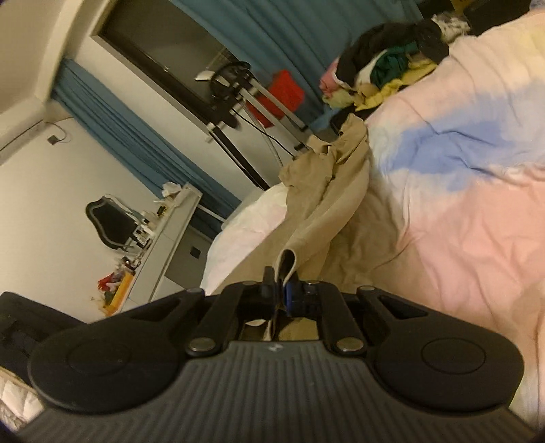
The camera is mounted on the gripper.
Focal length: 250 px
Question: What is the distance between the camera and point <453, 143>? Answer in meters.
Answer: Approximately 0.360 meters.

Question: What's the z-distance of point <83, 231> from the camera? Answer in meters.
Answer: Approximately 1.350 meters.

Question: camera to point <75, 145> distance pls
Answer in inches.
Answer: I'd say 61.4 inches.

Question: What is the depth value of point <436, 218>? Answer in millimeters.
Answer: 317 millimeters or so.

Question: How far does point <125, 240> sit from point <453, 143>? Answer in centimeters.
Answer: They're about 185.0 centimeters apart.

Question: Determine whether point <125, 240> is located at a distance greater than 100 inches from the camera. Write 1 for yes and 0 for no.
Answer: 0

